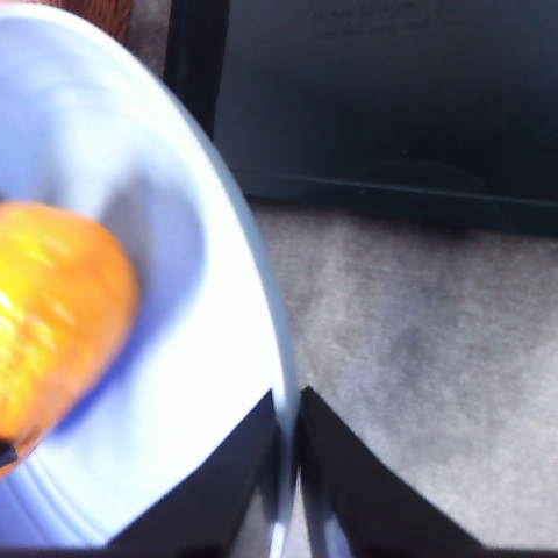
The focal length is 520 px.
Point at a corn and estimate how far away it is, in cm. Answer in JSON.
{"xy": [24, 326], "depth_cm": 12.5}
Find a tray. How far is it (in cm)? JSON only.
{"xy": [431, 105], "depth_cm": 18.3}
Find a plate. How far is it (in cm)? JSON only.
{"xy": [208, 348], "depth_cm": 13.2}
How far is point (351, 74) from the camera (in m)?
0.205
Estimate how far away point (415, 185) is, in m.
0.186
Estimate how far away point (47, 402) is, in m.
0.135
